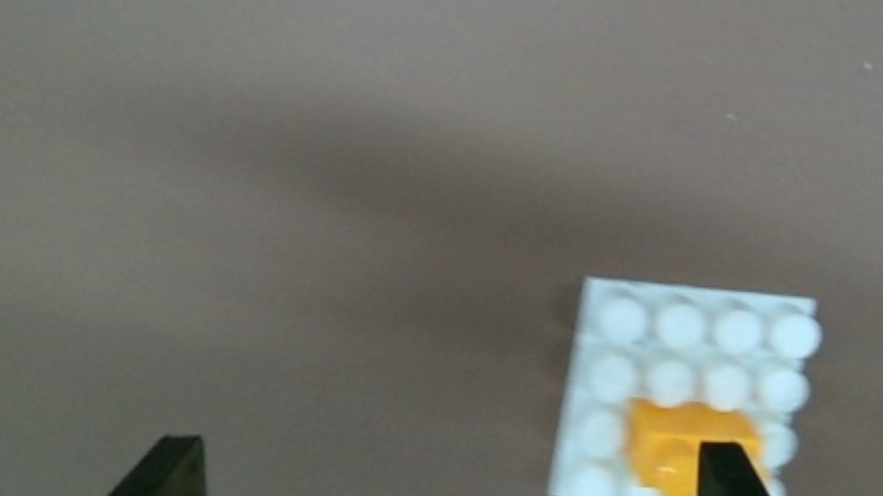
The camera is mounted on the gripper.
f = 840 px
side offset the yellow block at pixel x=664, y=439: Right by 9.3 cm.
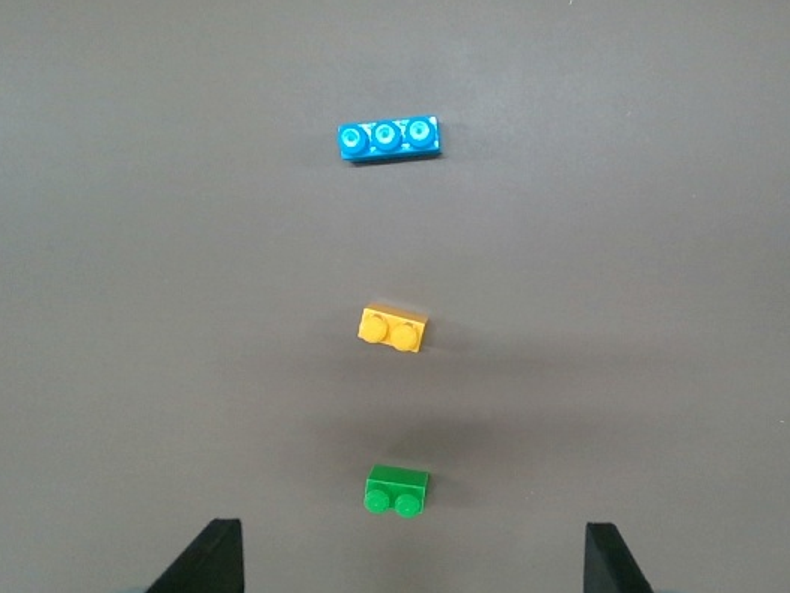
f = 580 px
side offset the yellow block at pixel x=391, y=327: Left by 5.2 cm.
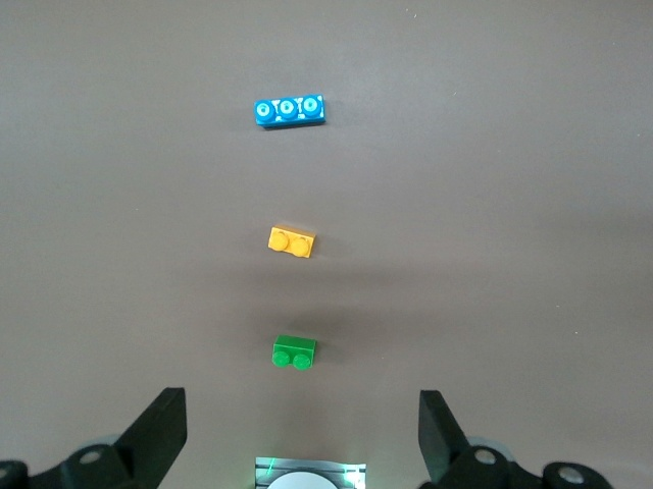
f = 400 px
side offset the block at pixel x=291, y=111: Left by 4.3 cm.
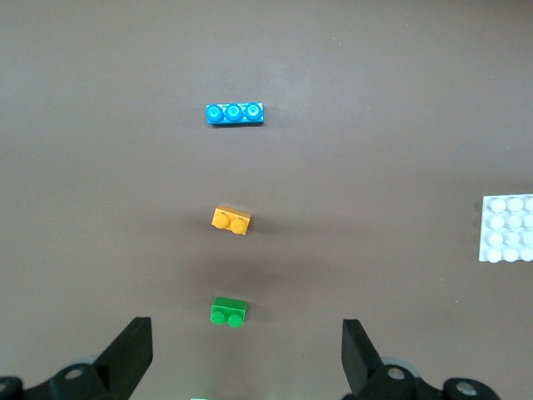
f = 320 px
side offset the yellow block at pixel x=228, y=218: Left by 6.1 cm.
